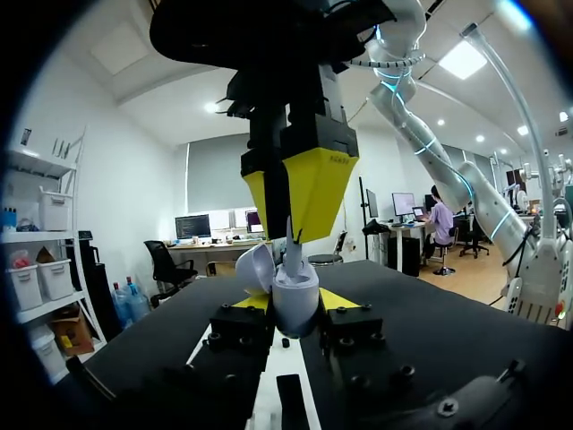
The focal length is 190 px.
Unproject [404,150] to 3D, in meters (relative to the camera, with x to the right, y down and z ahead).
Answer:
(2.051, -1.291, 2.965)

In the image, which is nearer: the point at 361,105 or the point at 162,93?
the point at 162,93

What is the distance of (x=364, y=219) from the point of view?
2478 millimetres

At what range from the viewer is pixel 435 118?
7.354 feet

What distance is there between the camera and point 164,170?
2451 millimetres

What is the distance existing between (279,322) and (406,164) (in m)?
3.699

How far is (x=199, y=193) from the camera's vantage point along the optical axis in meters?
2.774

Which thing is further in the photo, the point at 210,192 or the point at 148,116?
the point at 210,192

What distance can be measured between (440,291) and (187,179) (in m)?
3.363

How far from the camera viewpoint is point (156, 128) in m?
1.961

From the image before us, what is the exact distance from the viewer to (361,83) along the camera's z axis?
170.9 cm

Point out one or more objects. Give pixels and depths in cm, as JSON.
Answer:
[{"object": "thin pale stem", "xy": [292, 255], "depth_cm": 8.3}]

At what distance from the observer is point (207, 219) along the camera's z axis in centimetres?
248.0

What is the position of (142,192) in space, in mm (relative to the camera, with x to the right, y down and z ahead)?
(-2062, -357, 1916)

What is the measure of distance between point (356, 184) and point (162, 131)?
10.739ft

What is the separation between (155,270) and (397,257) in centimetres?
311.7

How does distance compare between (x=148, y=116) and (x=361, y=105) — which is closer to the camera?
(x=148, y=116)

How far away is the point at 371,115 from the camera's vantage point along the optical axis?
2.462 m
